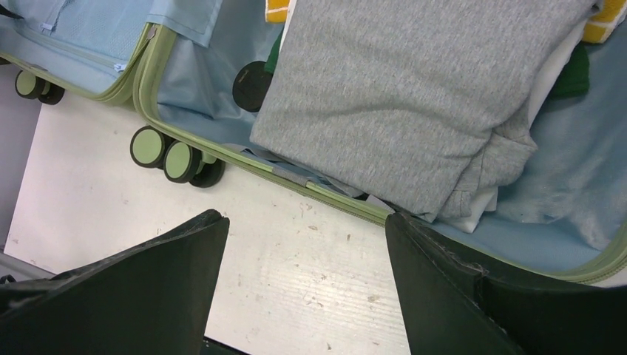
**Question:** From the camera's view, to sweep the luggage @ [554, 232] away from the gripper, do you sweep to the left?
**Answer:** no

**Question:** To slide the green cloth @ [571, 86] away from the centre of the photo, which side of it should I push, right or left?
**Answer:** left

